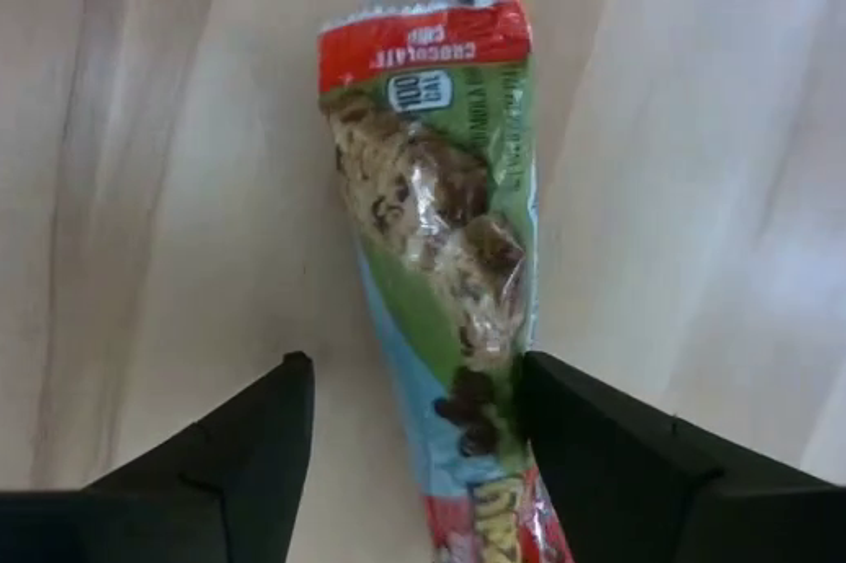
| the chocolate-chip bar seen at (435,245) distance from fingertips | 3.1cm |
